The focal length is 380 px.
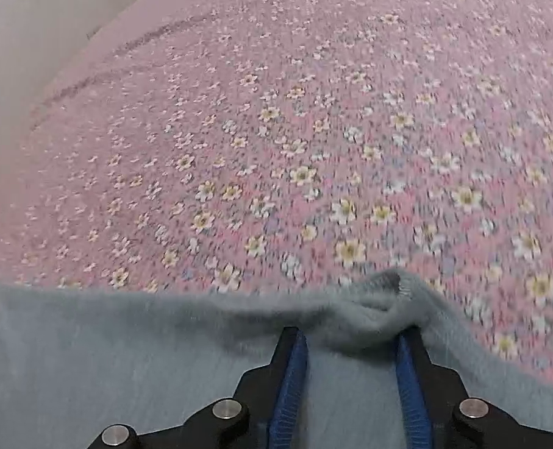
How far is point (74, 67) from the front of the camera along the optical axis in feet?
1.35

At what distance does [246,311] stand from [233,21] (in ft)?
0.87

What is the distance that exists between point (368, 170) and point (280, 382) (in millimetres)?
99

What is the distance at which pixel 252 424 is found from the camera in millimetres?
79

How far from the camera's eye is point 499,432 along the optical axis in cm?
6.1

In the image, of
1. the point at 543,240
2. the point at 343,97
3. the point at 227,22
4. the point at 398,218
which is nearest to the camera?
the point at 543,240

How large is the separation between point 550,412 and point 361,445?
59 millimetres

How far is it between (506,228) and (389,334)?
0.06 meters

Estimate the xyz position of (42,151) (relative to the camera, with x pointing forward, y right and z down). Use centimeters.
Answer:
(30.0, -22.1, -7.0)

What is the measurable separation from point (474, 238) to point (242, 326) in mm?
90

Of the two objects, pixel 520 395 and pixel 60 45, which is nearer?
pixel 520 395

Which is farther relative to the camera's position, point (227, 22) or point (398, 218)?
point (227, 22)

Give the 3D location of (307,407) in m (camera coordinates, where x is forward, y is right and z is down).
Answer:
(0.110, 0.008, 0.058)

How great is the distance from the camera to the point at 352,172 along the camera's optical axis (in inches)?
6.29

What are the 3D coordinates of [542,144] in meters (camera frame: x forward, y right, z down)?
(0.131, 0.113, -0.037)

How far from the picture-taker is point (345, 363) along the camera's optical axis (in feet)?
0.37

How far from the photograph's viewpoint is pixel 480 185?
133mm

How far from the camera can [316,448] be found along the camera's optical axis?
101 mm

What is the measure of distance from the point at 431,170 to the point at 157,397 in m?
0.14

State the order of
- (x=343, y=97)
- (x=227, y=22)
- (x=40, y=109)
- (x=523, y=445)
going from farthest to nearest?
(x=40, y=109) → (x=227, y=22) → (x=343, y=97) → (x=523, y=445)

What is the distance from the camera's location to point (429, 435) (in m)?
0.07

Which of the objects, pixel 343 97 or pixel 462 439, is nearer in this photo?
pixel 462 439

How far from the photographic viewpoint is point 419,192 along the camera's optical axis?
0.14 meters
